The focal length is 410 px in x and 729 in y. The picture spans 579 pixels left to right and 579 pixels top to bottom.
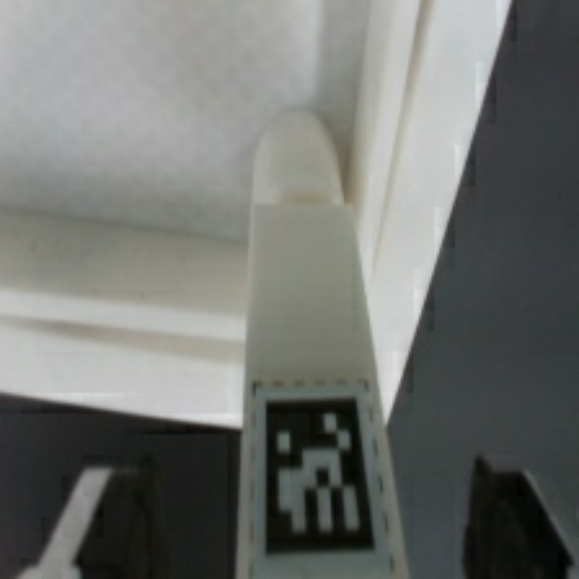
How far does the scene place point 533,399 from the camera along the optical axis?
0.212m

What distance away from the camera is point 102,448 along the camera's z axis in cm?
21.2

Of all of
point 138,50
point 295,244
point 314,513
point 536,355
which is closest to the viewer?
point 314,513

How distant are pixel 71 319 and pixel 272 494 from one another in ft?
0.324

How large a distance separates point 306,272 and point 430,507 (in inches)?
6.84

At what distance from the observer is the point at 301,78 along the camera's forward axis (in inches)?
5.59

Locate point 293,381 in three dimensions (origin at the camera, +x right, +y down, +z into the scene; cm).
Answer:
(0.0, 1.2, 9.2)

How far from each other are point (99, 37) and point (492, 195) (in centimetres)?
14.9

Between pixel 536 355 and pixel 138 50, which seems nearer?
pixel 138 50

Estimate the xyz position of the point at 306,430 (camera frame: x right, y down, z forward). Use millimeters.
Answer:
(3, 17, 87)

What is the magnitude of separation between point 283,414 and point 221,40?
81 mm

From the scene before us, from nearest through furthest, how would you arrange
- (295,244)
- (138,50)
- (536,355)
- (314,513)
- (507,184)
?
(314,513), (295,244), (138,50), (507,184), (536,355)

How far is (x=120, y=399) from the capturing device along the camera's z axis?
15.9cm

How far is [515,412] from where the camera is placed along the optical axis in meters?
0.216

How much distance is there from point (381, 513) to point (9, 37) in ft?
0.463

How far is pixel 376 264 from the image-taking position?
0.141 meters

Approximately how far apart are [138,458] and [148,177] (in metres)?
0.101

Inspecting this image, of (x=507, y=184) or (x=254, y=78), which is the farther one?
(x=507, y=184)

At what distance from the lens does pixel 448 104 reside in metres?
0.120

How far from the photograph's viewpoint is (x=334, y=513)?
3.11 inches

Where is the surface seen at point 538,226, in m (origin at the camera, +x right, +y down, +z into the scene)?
(0.103, -0.014, 0.172)

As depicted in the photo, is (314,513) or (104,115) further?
(104,115)

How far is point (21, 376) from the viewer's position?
152mm
